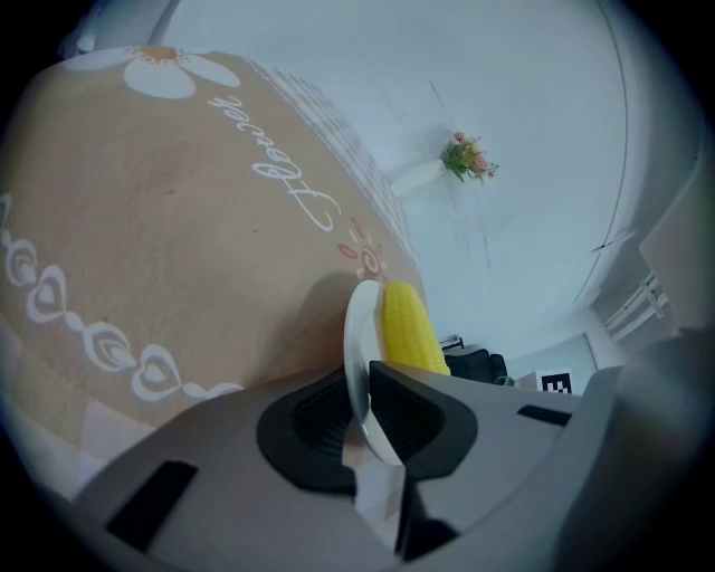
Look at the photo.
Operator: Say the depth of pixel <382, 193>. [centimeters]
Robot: 42.7cm
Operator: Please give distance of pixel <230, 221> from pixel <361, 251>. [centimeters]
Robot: 14.0cm
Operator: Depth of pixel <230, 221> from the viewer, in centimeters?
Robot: 7.6cm
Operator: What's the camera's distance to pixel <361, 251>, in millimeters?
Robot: 196mm
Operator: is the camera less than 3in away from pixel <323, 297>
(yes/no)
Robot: No
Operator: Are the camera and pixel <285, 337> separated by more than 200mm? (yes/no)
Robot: No
